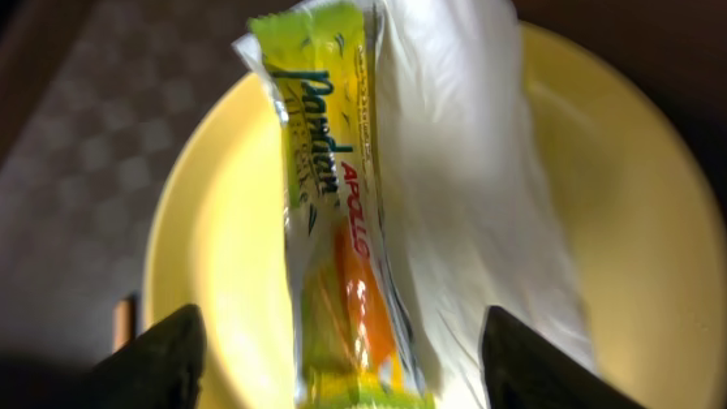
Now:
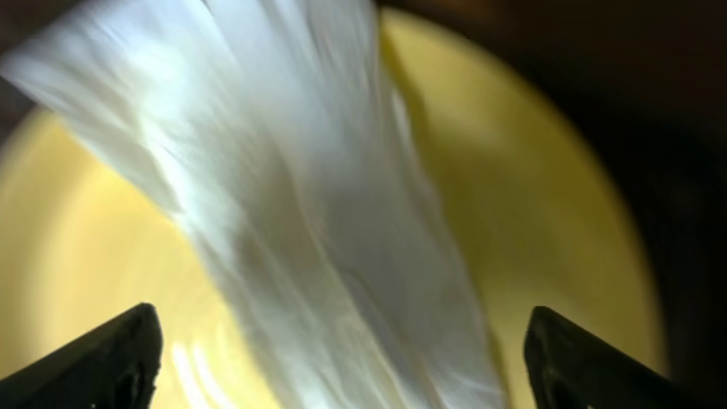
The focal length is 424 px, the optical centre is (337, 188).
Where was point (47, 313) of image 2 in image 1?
[216, 241]
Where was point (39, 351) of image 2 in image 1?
[206, 271]
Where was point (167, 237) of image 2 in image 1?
hidden
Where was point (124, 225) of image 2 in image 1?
hidden
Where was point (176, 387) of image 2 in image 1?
hidden
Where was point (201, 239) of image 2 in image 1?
hidden
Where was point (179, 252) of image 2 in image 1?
hidden
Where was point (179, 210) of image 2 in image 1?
hidden
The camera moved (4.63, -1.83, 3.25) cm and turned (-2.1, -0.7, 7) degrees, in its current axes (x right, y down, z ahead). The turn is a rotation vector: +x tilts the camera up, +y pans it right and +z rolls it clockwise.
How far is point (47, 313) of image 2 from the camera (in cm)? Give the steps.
Match in image 1: (216, 241)
Lens distortion: small
With the camera's turn undone = (216, 241) rotated by (2.1, 0.7, -7) degrees = (228, 239)
Disparity in x = 228 − 47 = 181 px
Pixels from centre = 228 − 337 = -109 px
Depth = (focal length × move right − pixels from centre × move ahead) ÷ disparity = (424 × 4.63 − (-109) × 3.25) ÷ 181 = (1963.12 − (-354.25)) ÷ 181 = 2317.37 ÷ 181 = 12.8 cm
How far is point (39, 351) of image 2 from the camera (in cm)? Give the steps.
Match in image 1: (206, 271)
Lens distortion: small
With the camera's turn undone = (206, 271) rotated by (2.1, 0.7, -7) degrees = (223, 270)
Disparity in x = 223 − 39 = 184 px
Pixels from centre = 223 − 337 = -114 px
Depth = (focal length × move right − pixels from centre × move ahead) ÷ disparity = (424 × 4.63 − (-114) × 3.25) ÷ 184 = (1963.12 − (-370.5)) ÷ 184 = 2333.62 ÷ 184 = 12.7 cm
